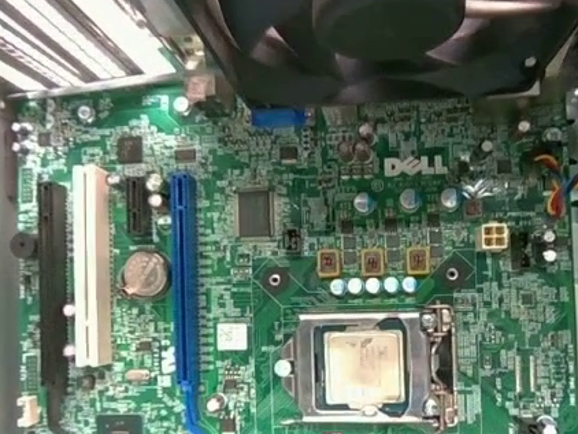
The round silver battery at (x=144, y=273) is approximately 2 cm in width.
The straight-line distance between the green motherboard at (x=295, y=155) and the round silver battery at (x=144, y=273) is 8 cm.
A string stretched from the big black fan at (x=363, y=17) to the cpu at (x=363, y=368) would measure 14 cm.
